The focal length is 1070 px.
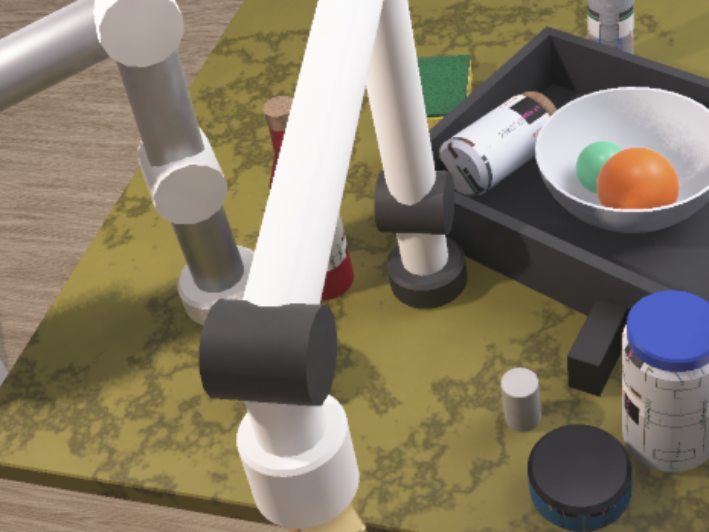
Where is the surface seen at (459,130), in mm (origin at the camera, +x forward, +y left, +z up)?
(1174, -116, 150)

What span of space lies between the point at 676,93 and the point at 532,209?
0.20 metres

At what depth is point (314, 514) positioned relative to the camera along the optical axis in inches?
27.57

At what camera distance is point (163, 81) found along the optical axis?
0.91m

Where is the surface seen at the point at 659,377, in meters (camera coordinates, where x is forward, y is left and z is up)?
(0.817, -0.232, -0.085)

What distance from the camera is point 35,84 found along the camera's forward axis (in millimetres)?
882

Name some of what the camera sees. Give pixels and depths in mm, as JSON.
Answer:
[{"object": "box", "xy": [596, 348], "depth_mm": 952}, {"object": "bowl", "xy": [635, 127], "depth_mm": 1160}]

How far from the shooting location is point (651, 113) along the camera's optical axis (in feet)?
3.77

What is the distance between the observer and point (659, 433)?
86.7 centimetres

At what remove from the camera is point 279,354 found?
61.8 centimetres

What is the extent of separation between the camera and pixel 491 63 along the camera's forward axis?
1.34 meters

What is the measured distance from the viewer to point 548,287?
105.1cm

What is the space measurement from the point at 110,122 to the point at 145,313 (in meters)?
1.83
